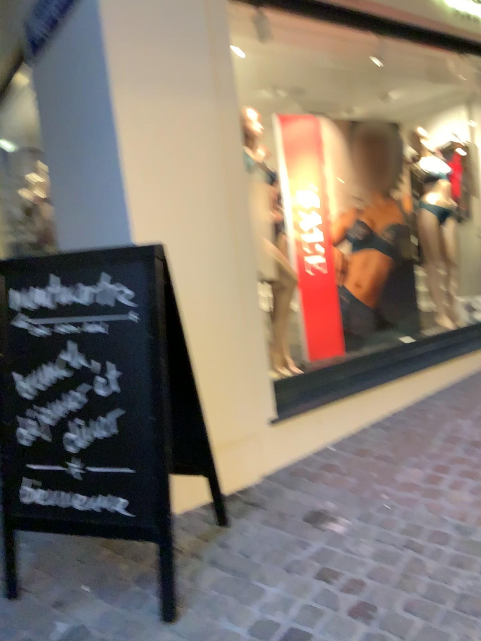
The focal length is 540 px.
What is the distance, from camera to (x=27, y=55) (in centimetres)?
311

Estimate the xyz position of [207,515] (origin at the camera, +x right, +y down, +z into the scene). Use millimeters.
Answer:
(-139, 892, 2365)

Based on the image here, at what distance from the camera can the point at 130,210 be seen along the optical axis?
229 cm

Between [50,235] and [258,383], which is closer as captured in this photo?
[258,383]

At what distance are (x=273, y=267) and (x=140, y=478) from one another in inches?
76.3

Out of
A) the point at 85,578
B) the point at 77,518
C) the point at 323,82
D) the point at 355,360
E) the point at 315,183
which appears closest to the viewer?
the point at 77,518

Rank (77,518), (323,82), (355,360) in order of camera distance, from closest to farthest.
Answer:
(77,518) < (355,360) < (323,82)

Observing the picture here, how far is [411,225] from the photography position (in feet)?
15.3

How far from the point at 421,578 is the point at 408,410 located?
5.29 feet

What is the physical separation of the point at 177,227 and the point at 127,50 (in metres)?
0.77

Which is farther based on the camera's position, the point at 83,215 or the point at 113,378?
the point at 83,215

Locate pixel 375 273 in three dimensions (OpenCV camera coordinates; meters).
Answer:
(1.11, -0.33, 4.37)

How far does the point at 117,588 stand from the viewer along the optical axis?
1944mm

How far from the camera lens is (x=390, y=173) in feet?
14.7

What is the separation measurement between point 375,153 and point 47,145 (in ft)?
8.54

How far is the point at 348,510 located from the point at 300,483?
1.11 feet

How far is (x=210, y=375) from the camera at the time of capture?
2531mm

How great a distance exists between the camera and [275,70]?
168 inches

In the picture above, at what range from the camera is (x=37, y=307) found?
6.31 feet

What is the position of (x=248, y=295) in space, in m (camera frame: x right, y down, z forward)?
(0.04, -0.09, 2.66)

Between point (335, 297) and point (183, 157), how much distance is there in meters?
2.05

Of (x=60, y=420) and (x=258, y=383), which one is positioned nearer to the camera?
(x=60, y=420)

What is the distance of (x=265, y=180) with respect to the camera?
3.58 m
